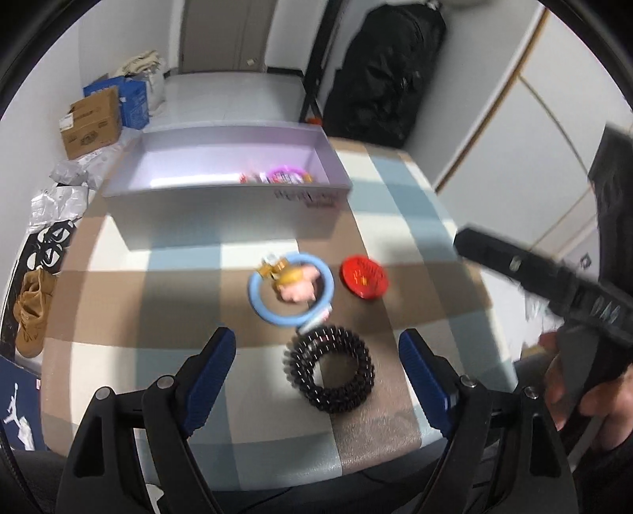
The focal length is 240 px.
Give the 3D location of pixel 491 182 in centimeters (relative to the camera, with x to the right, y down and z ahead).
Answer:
(41.3, -20.5, 43.9)

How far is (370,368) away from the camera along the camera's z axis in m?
0.15

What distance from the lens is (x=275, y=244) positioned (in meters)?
0.20

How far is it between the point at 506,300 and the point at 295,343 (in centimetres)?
110.0

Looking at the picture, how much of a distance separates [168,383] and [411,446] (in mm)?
160

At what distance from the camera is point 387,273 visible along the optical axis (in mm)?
211

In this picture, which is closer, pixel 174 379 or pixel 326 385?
pixel 174 379

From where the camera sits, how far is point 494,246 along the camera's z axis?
0.09 m

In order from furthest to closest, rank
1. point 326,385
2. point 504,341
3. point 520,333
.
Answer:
1. point 520,333
2. point 504,341
3. point 326,385

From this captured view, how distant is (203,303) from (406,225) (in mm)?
215

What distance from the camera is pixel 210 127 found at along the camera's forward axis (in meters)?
0.18

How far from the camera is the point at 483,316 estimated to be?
8.27 inches

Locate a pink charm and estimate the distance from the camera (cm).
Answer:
(291, 289), 15.8 cm

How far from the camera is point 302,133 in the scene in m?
0.21

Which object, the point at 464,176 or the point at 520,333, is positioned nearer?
the point at 464,176

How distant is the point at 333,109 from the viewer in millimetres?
502

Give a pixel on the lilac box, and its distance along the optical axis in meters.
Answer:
(222,206), 0.153 meters

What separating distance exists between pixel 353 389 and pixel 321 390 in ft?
0.07

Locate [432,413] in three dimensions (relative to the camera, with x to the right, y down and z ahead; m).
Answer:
(0.041, 0.050, 0.067)

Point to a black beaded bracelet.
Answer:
(330, 368)
